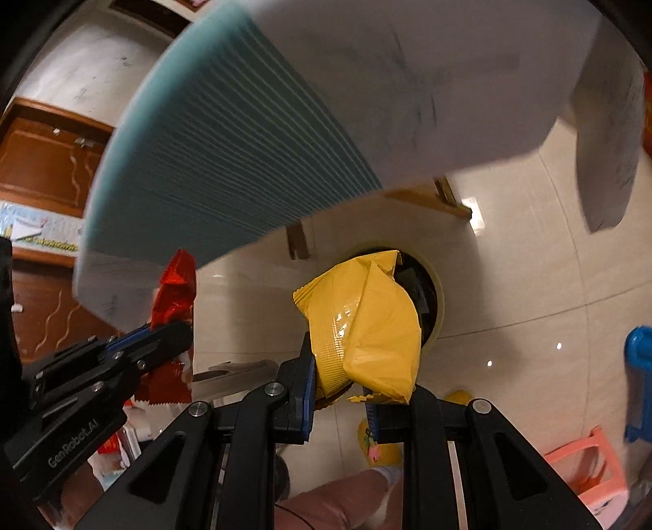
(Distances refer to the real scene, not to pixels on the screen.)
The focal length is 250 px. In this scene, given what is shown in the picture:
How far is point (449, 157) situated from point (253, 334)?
2.948 ft

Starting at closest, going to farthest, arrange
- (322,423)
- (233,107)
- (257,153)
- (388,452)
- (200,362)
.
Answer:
1. (233,107)
2. (257,153)
3. (388,452)
4. (322,423)
5. (200,362)

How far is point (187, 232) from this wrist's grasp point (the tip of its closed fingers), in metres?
0.133

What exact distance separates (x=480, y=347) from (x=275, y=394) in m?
0.615

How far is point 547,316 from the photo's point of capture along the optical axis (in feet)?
1.505

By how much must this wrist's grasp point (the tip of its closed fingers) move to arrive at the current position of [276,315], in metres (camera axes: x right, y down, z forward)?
(-0.208, 0.093, 0.718)

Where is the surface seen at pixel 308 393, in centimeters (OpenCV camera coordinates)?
(-0.9, 3.7, 7.4)

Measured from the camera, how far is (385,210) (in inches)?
27.39

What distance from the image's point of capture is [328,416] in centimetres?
72.9

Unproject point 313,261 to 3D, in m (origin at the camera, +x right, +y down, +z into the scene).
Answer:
(-0.073, -0.050, 0.795)

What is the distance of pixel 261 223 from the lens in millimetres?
171

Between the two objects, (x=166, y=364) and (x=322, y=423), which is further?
(x=322, y=423)

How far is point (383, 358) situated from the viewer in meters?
0.069

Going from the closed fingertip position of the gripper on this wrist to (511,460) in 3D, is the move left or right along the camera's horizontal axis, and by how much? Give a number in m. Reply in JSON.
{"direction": "right", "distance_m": 0.047}

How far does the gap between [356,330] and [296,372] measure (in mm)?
28

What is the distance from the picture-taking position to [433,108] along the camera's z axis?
3.48 inches

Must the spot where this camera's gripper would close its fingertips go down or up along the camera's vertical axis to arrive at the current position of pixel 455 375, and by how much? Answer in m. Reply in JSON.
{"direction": "down", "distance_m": 0.213}

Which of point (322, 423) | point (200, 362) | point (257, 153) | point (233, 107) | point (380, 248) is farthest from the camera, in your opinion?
point (200, 362)

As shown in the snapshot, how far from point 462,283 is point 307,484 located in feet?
2.940

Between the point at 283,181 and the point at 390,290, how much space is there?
0.088m

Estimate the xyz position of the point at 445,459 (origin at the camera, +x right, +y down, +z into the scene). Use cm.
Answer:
(2.6, 4.3, 4.4)

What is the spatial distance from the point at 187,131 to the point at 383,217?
2.144ft

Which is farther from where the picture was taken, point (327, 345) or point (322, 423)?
point (322, 423)

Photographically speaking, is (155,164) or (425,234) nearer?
(155,164)

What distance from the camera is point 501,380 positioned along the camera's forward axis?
49.6cm

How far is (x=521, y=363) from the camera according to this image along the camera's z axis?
478 millimetres

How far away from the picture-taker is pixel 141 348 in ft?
0.294
